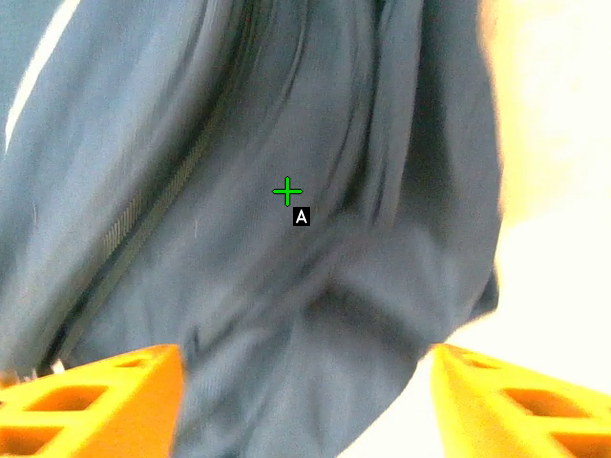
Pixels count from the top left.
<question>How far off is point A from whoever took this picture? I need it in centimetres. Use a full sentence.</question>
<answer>From the lens, point A is about 12.9 centimetres away.</answer>
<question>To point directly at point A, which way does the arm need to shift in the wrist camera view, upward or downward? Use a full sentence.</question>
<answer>In the camera picture, the jaws need to travel toward point A by going up.</answer>
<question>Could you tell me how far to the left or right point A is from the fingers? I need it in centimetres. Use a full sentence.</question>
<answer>Measured sideways from the fingers, the position of point A is 0.7 centimetres to the left.</answer>
